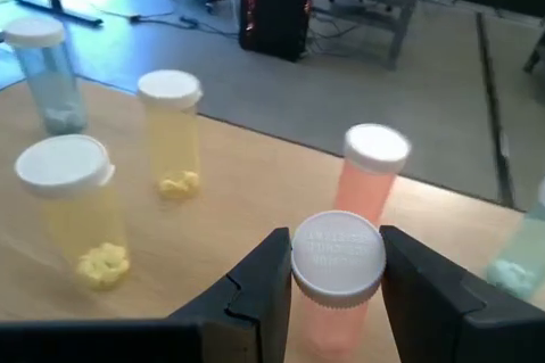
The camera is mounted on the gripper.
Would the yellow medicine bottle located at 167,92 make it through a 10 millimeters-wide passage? no
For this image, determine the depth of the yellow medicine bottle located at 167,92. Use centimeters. The yellow medicine bottle located at 167,92 sits 15.8 centimeters from the camera.
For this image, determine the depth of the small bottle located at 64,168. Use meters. From the lens, the small bottle located at 64,168 is about 0.115 meters away.
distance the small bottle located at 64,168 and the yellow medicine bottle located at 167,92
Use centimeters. Between the small bottle located at 64,168 and the yellow medicine bottle located at 167,92, the distance is 5.7 centimeters.
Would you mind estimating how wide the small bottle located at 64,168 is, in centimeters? A gripper closing on the small bottle located at 64,168 needs an opening of about 2.6 centimeters.
